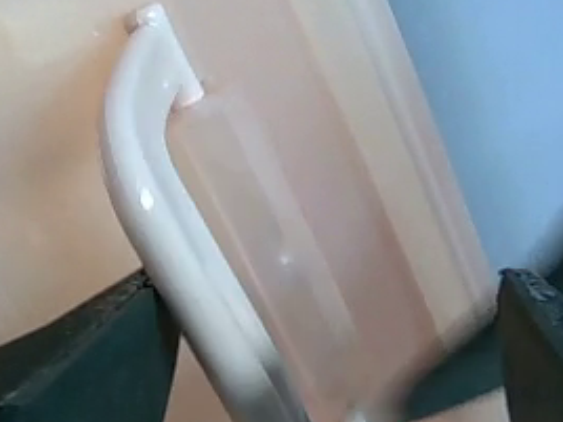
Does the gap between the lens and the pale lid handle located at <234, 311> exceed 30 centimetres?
no
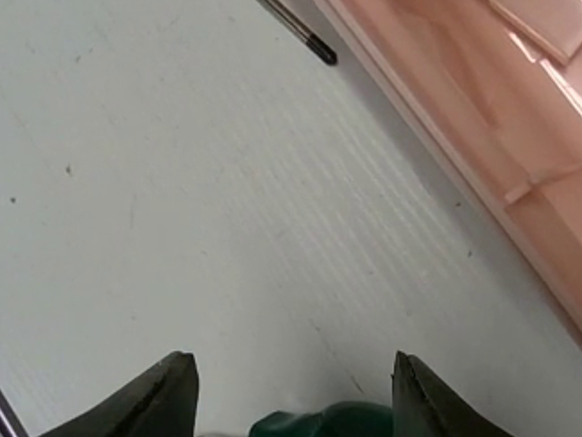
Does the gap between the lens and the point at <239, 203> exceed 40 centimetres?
no
